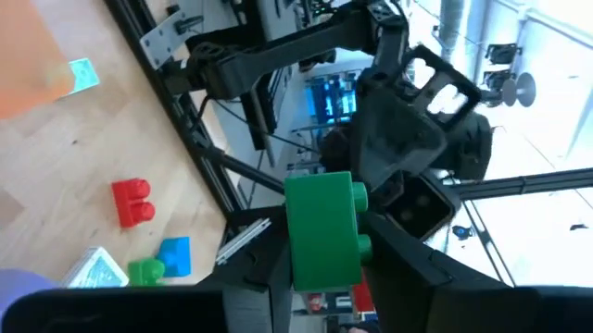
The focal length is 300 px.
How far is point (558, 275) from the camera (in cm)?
290.9
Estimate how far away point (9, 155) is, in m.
0.282
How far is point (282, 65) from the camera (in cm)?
51.7
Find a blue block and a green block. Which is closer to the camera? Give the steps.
Blue block: at (173, 251), depth ≈ 46.9 cm
Green block: at (326, 199), depth ≈ 8.9 cm
Depths: 8.9 < 46.9
Closer: green block
